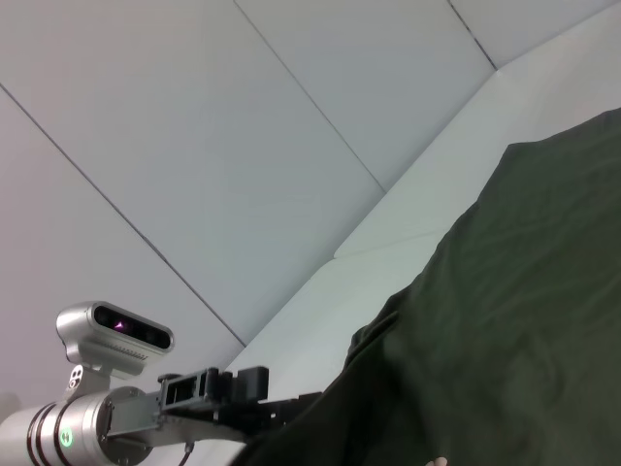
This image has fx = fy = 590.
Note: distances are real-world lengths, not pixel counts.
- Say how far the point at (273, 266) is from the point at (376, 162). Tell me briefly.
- Just about 28.9 cm.
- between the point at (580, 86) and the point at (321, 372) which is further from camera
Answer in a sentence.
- The point at (580, 86) is more distant.
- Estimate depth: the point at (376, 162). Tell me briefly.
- Looks like 109.5 cm.
